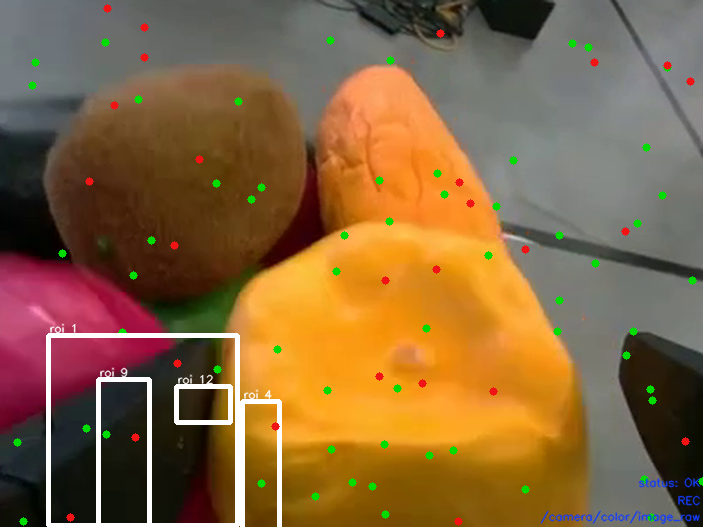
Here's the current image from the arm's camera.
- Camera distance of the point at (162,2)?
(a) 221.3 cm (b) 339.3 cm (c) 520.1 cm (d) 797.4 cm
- a
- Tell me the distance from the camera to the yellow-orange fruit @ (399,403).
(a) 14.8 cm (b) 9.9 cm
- b
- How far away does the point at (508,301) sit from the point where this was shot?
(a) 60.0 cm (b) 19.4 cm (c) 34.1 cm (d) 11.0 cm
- d
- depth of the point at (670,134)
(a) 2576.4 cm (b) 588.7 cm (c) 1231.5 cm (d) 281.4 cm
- d
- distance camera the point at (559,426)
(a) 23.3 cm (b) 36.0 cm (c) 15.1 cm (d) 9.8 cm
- d
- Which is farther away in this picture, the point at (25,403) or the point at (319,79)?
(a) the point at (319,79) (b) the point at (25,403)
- a
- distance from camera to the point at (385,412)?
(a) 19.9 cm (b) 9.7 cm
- b
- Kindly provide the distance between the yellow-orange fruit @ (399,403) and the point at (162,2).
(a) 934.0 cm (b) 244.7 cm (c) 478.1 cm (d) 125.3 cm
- b
